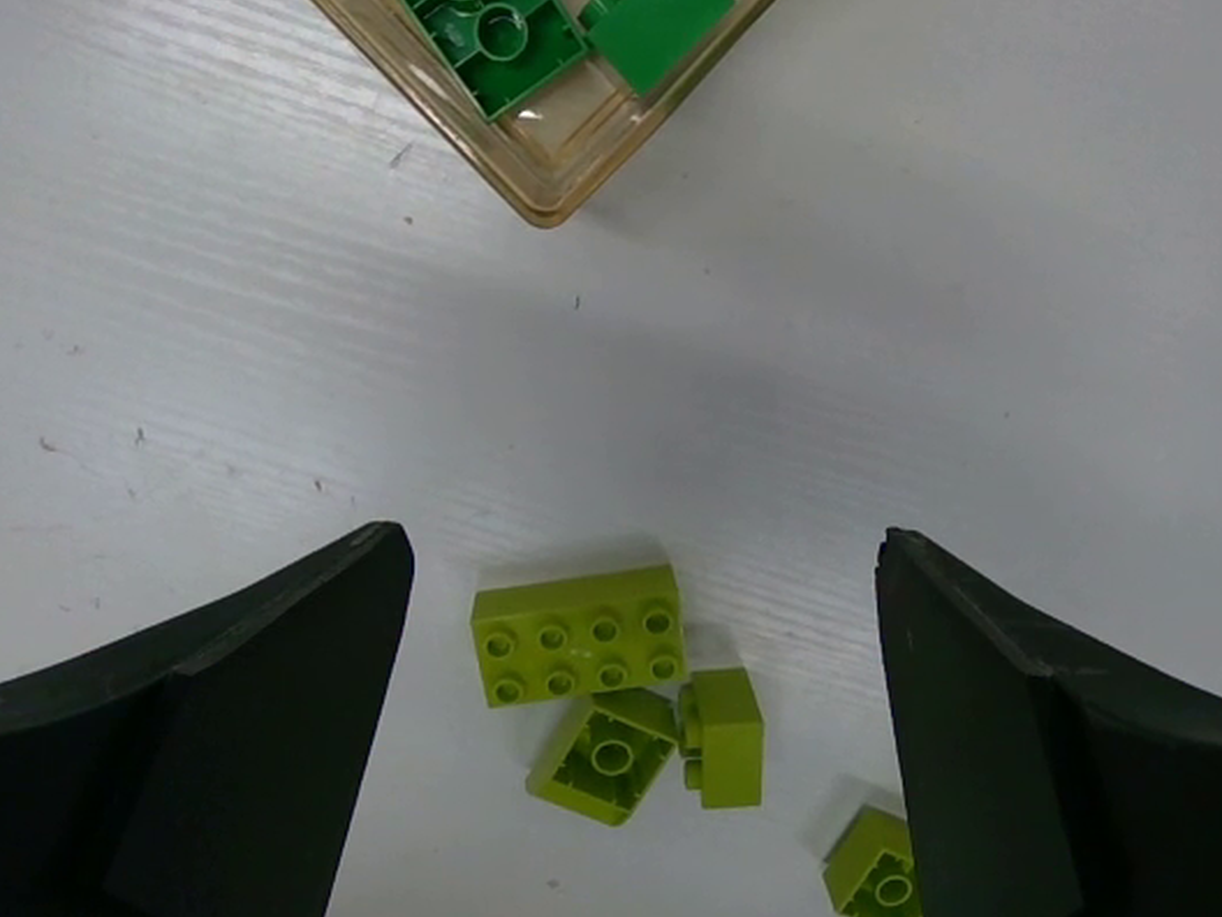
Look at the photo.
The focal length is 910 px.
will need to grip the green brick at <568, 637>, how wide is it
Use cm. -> 3.5 cm
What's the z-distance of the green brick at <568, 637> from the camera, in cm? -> 27.3 cm
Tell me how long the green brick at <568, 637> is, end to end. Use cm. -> 6.1 cm
